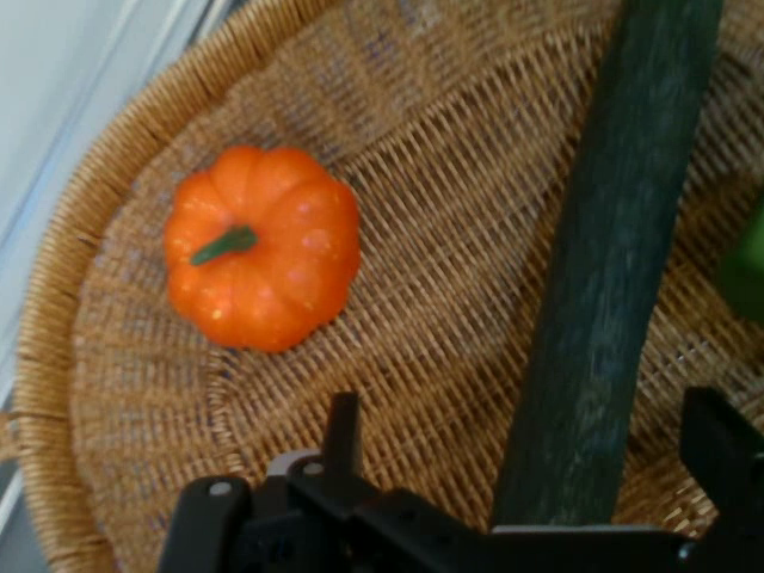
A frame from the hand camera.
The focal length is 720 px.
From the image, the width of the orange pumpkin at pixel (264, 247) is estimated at 7 cm.
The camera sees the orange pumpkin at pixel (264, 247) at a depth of 27 cm.
